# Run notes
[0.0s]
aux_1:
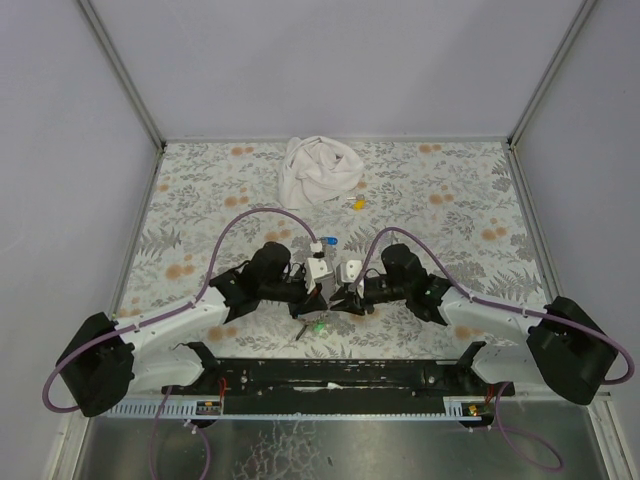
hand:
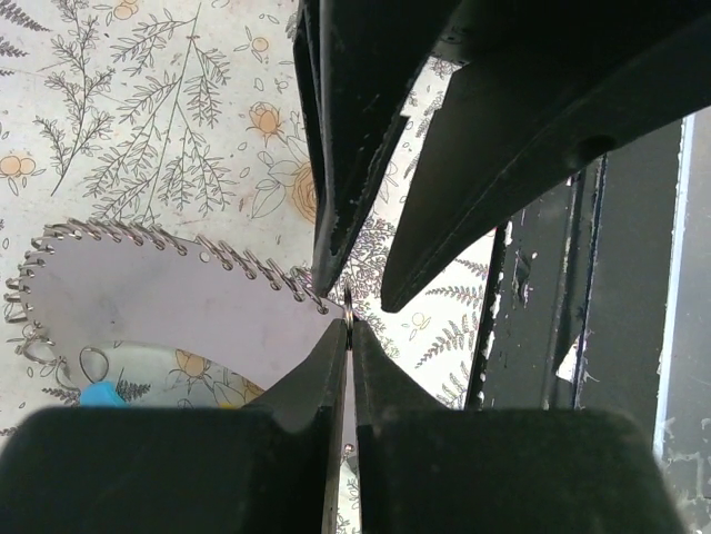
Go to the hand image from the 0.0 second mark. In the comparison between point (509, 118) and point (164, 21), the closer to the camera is point (509, 118).
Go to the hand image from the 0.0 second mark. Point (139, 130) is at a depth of 234 millimetres.
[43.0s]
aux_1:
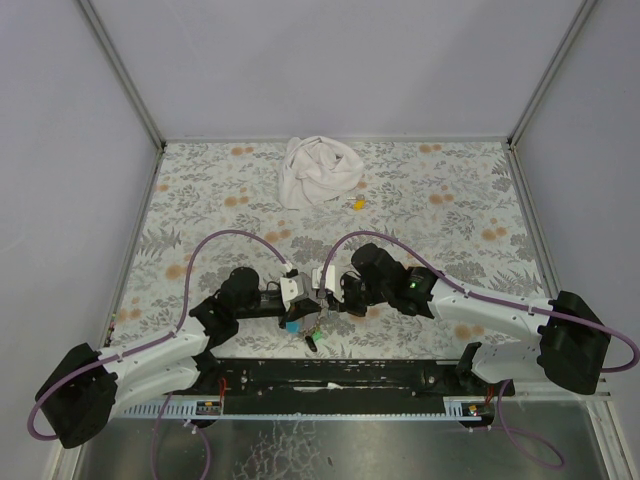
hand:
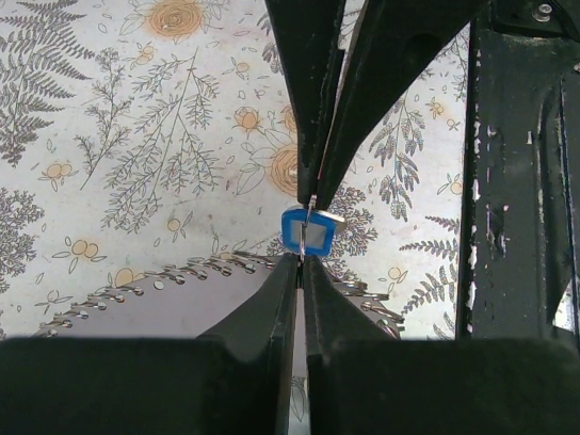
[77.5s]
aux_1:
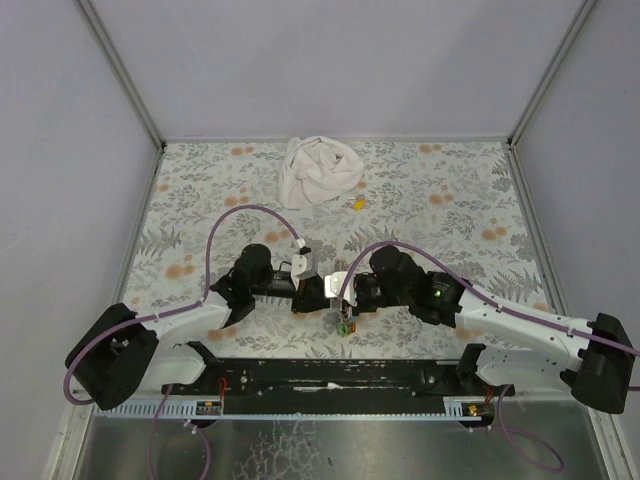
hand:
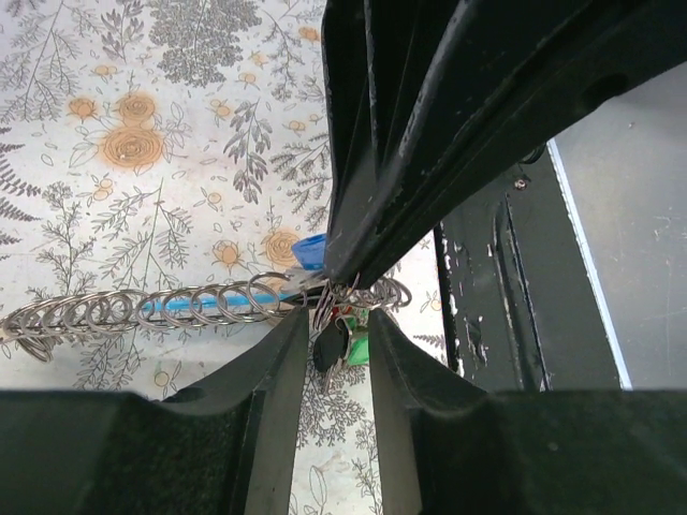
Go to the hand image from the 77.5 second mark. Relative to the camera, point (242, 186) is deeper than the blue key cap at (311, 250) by 171 millimetres.
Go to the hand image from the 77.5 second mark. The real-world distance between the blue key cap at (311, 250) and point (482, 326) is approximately 190 millimetres.
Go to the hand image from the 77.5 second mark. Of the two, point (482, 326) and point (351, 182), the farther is point (482, 326).
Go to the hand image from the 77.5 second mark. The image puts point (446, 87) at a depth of 76 millimetres.
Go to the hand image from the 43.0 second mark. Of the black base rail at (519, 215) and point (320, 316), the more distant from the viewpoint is the black base rail at (519, 215).
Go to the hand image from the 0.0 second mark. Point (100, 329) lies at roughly 200 millimetres from the camera.
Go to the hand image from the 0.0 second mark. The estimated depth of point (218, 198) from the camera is 238 millimetres.
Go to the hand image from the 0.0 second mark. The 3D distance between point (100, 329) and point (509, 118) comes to 198 millimetres.
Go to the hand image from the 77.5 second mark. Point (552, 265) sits 324 millimetres from the camera.
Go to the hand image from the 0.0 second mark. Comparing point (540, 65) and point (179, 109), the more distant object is point (179, 109).
